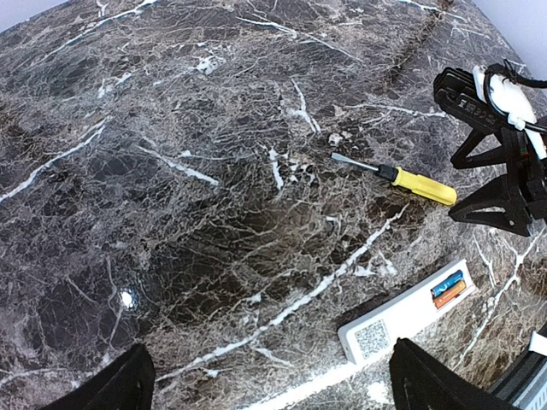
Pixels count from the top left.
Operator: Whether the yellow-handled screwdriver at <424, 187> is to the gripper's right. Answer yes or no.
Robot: Yes
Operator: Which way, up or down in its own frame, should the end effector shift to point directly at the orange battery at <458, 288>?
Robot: Down
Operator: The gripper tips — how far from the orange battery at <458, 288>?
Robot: ~231mm
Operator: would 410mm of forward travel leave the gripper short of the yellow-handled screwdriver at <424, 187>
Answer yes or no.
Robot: No
